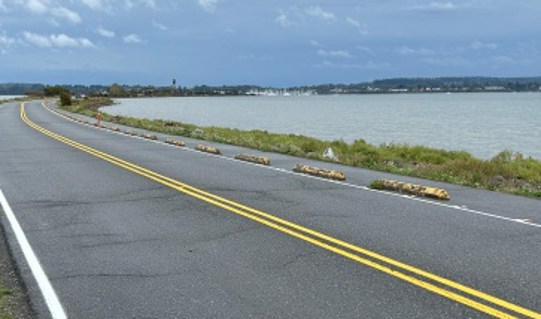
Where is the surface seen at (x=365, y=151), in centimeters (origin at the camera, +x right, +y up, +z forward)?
(414, 36, 2809)

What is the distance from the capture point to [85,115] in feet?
201

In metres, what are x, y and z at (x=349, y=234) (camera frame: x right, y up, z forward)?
(1.13, -1.07, 9.26)

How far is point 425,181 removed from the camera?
54.5 feet

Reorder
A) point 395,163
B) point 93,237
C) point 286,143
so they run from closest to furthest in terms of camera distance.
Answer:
point 93,237 → point 395,163 → point 286,143

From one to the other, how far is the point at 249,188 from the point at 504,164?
11457mm

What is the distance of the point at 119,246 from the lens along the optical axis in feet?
28.6

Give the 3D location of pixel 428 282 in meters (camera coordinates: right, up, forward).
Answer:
(1.65, -1.29, 6.83)

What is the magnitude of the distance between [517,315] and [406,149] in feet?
75.8

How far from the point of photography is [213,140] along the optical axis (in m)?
30.4

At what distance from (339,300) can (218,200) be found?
6.31 m

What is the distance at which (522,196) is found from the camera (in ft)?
46.0

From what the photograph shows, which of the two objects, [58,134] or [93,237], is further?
[58,134]

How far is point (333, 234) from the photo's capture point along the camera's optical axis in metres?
9.26

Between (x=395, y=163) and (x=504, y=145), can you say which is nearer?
(x=395, y=163)

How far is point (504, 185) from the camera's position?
641 inches

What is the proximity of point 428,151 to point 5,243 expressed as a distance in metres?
21.9

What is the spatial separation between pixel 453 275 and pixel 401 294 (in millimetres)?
989

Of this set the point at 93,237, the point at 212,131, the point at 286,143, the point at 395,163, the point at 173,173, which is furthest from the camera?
the point at 212,131

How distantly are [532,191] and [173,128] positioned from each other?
28.4 meters

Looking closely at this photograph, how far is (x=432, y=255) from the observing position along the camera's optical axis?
315 inches

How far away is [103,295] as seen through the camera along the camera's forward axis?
656cm

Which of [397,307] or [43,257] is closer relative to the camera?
[397,307]
